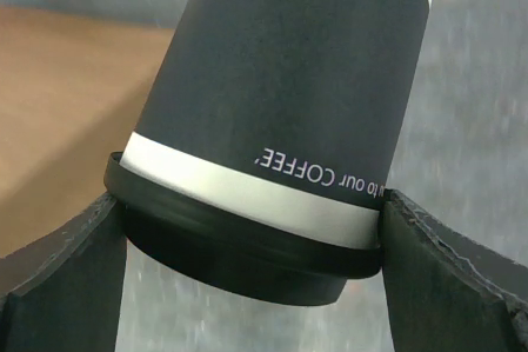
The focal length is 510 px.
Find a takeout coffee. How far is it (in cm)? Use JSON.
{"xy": [295, 47], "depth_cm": 12.2}
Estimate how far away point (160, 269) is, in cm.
51.0
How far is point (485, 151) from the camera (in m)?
0.510
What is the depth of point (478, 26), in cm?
52.9
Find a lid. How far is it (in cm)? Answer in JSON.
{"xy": [236, 265], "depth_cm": 12.0}
